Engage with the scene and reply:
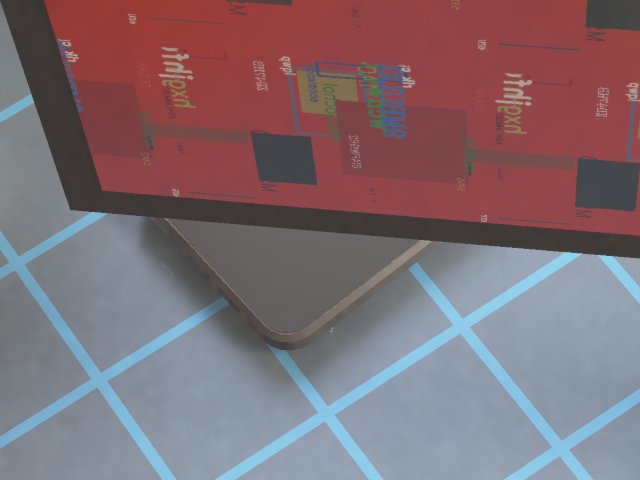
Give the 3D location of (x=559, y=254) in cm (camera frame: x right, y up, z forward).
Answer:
(6.6, -0.4, 63.5)

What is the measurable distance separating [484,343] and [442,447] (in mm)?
33

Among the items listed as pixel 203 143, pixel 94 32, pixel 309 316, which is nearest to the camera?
pixel 94 32

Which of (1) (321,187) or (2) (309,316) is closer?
(1) (321,187)

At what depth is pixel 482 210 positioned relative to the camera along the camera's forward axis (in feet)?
1.56

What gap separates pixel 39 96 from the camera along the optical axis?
1.513ft

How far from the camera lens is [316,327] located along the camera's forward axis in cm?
62.2

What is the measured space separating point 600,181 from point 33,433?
0.22 meters

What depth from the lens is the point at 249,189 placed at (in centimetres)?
48.2

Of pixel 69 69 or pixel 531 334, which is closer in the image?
pixel 69 69

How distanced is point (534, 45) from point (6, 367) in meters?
0.26

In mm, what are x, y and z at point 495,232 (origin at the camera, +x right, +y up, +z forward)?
(37, 2, 485)

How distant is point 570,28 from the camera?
1.357 feet

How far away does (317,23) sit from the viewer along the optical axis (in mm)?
423

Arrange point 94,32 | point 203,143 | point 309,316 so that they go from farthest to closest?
point 309,316 → point 203,143 → point 94,32

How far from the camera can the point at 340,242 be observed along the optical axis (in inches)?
24.90

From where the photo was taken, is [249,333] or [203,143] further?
[249,333]

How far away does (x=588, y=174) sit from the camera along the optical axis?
0.46m

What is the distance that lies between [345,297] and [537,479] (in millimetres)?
72

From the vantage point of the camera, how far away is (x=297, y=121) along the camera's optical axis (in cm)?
45.5

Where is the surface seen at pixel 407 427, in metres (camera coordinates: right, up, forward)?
(0.023, -0.050, 0.613)

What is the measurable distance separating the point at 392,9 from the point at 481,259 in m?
0.23
